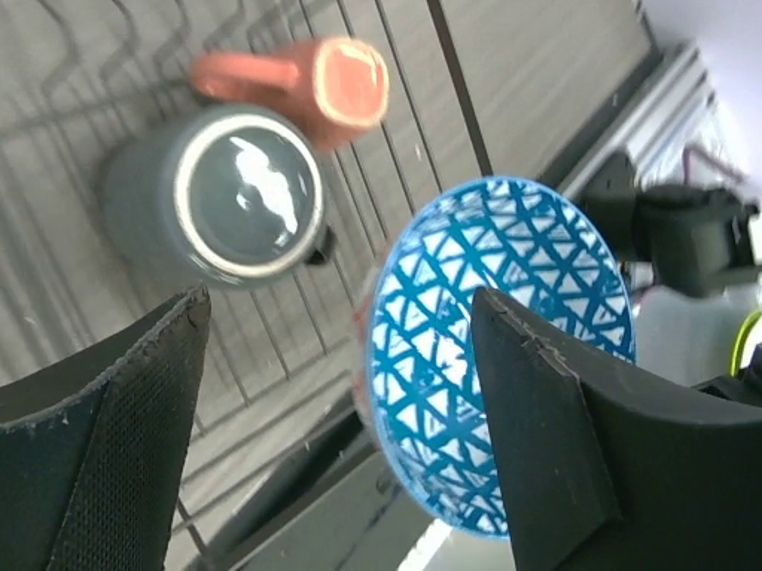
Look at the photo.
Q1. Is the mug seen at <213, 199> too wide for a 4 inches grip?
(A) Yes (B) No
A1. (B) No

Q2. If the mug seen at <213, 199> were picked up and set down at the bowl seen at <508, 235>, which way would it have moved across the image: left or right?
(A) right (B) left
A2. (A) right

